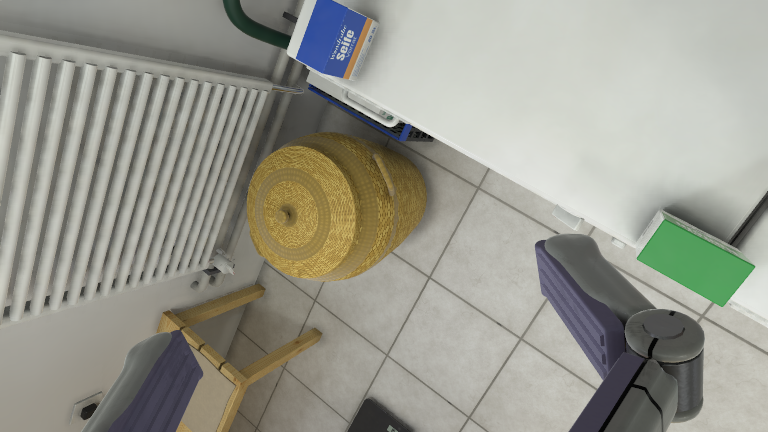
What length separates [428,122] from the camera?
2.017 feet

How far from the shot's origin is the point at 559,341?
1.414m

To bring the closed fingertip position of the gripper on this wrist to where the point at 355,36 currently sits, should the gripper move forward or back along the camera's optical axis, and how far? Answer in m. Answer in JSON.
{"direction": "forward", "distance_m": 0.471}

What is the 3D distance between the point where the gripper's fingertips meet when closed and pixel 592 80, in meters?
0.490

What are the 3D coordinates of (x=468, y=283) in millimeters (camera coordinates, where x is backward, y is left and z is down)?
(-1517, -264, 211)

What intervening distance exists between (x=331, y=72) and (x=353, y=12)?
0.074 meters

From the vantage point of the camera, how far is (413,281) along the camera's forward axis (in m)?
1.602

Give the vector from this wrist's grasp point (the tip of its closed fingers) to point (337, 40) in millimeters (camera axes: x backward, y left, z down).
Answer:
(-445, 49, -231)

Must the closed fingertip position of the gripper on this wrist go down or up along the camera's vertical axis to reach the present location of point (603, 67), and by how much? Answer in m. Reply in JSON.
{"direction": "up", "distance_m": 0.182}

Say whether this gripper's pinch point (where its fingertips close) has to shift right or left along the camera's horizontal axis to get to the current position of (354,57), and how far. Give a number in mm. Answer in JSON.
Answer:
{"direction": "left", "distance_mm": 32}

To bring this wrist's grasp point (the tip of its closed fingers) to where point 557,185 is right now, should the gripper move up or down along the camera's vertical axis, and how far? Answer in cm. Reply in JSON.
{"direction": "up", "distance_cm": 5.9}

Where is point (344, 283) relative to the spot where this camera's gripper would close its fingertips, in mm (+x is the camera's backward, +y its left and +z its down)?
(-1599, 134, 216)

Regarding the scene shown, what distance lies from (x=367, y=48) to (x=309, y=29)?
0.279ft

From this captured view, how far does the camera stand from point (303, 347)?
1.704 m

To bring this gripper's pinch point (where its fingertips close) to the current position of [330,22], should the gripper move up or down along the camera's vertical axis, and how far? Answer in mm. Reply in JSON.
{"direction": "up", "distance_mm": 250}

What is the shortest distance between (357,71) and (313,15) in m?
0.094

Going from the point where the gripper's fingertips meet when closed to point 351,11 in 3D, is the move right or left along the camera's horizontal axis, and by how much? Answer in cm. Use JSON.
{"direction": "left", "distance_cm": 3.2}

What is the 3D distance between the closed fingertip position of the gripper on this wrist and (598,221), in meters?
0.480

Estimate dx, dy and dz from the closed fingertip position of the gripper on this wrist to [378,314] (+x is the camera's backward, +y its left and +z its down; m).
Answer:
(-1.552, 0.013, 0.316)

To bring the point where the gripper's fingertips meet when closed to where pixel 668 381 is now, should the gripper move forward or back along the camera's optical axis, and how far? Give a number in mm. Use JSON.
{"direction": "back", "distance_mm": 49}
